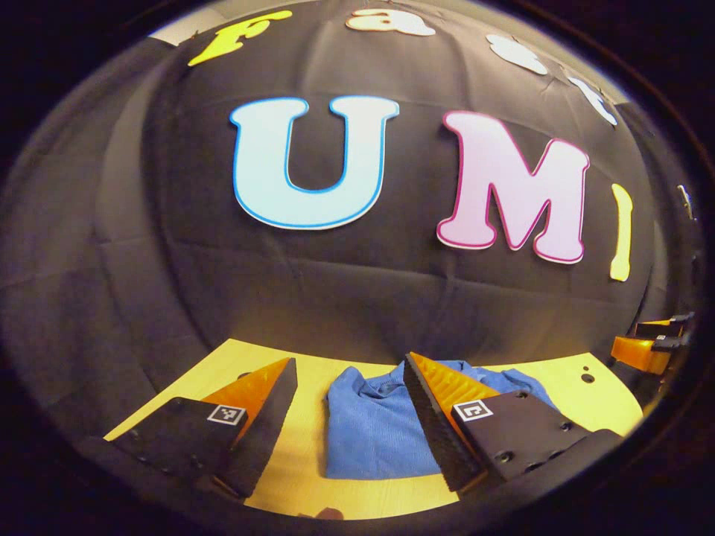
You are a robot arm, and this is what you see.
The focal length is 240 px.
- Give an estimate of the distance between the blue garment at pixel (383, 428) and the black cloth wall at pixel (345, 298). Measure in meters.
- Around 0.273 m.
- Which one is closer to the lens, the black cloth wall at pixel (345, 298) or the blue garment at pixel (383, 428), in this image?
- The blue garment.
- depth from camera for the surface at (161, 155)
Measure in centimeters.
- Around 34.5 cm.
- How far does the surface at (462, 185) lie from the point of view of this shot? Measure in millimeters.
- Around 350 mm.
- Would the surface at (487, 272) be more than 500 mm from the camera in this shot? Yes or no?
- No.
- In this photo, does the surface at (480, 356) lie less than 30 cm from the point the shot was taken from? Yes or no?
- No.
